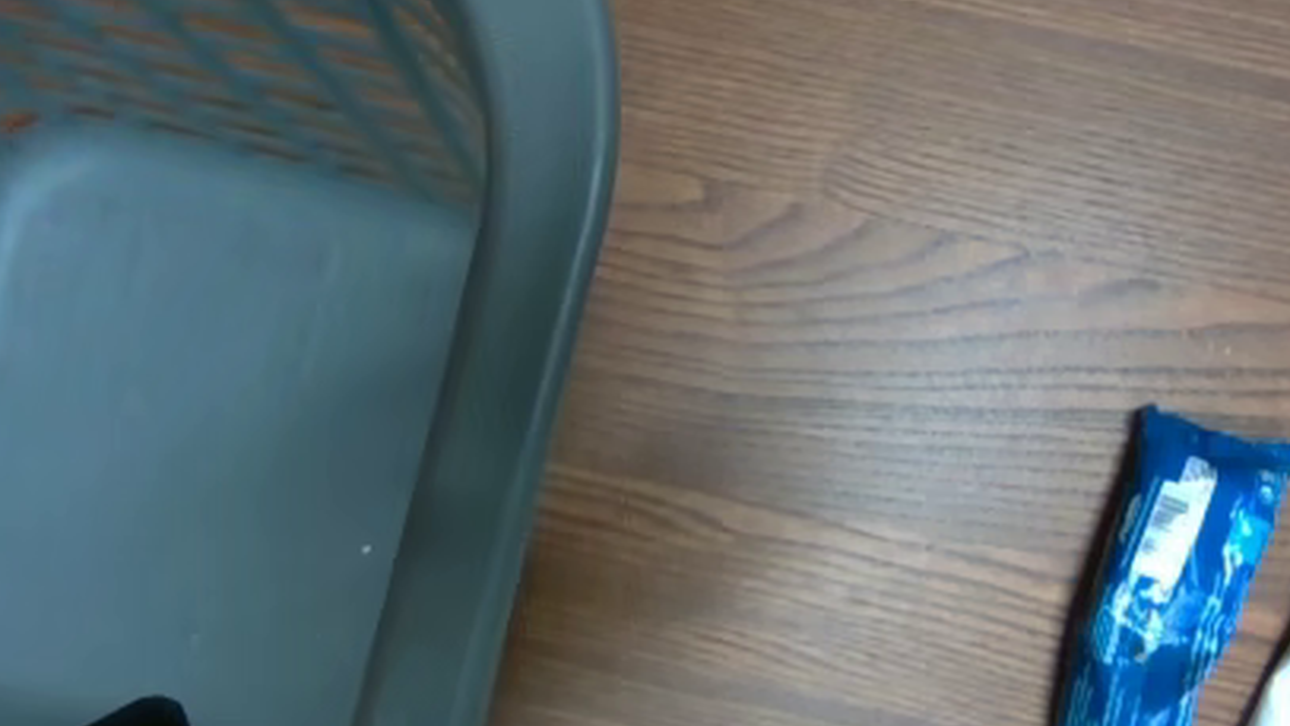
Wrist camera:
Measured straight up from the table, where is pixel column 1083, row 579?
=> Its height is 0 mm.
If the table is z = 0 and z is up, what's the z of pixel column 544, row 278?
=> Its height is 284 mm.
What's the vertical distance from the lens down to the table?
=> The camera is at 414 mm.
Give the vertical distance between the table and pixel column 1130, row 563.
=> It's 25 mm up.
